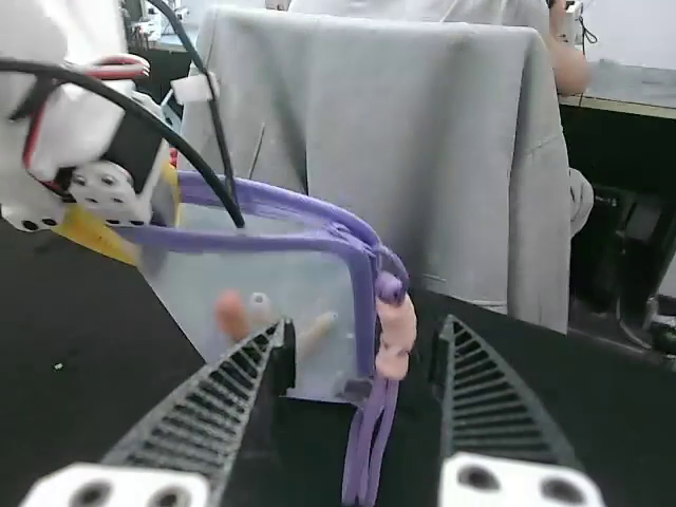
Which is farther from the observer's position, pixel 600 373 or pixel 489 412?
pixel 600 373

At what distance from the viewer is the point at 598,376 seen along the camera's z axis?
14.74 inches

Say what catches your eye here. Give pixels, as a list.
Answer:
- purple strap [368,454]

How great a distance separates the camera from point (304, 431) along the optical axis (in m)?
0.33

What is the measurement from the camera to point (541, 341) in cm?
40.6

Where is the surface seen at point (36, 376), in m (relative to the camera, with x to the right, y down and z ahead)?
(-0.237, 0.094, 0.364)

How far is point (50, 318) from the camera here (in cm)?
41.8

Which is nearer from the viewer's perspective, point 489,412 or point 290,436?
point 489,412

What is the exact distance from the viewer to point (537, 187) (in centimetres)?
46.9

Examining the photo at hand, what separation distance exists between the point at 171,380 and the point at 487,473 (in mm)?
332

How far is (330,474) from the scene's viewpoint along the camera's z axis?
0.30 meters

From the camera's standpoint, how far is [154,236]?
0.23 meters

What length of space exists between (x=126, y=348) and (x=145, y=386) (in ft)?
0.16

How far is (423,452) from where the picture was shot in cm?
31.8

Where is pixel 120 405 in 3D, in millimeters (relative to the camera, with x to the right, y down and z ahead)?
(-163, 109, 344)

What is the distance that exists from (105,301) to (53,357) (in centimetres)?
7.0

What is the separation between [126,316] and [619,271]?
5.026 feet
